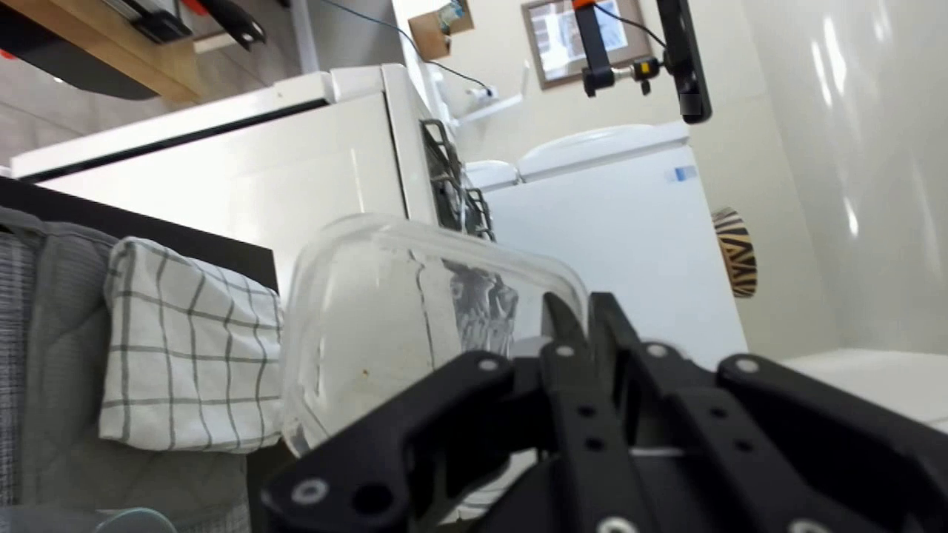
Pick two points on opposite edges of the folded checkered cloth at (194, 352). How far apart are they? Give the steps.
Physical size ≈ 14.4 cm
Edge pixels: (189, 450), (199, 261)
Size in the image = sqrt((199 - 189)^2 + (450 - 261)^2) = 189 px
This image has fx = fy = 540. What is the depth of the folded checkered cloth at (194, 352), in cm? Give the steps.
Depth = focal length * physical size / size in the image = 540 * 14.4 / 189 = 41.1 cm
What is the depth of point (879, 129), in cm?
169.3
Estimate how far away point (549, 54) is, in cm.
266.8
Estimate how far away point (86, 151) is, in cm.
84.1
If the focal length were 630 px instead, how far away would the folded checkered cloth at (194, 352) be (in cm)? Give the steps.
Depth = focal length * physical size / size in the image = 630 * 14.4 / 189 = 48.0 cm
